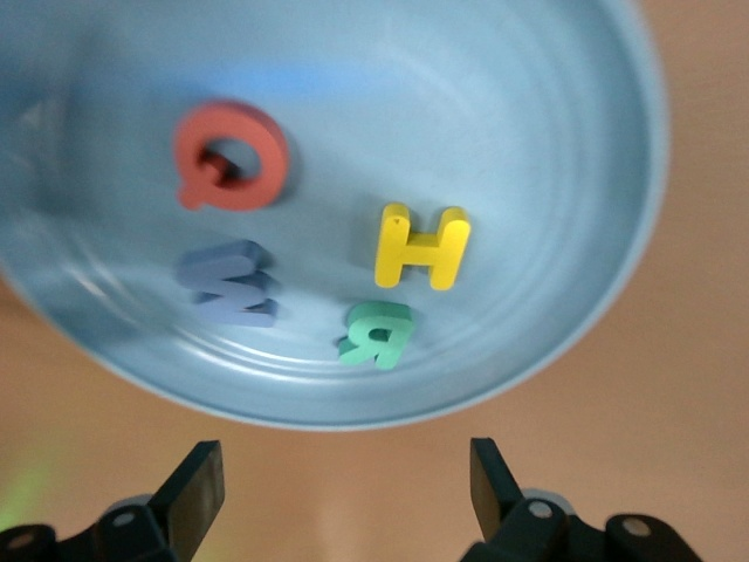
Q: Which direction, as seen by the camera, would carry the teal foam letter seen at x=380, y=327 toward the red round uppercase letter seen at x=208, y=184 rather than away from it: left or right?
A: left
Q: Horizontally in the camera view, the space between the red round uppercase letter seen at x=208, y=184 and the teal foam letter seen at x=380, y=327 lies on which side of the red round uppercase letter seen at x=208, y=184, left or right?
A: right
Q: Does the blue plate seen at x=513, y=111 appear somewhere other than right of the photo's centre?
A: no
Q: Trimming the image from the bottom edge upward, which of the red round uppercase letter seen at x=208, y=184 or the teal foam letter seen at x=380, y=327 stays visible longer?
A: the red round uppercase letter
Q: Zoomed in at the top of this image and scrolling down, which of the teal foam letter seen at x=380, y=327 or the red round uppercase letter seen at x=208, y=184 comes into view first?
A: the red round uppercase letter
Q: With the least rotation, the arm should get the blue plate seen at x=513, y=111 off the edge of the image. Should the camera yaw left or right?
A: left
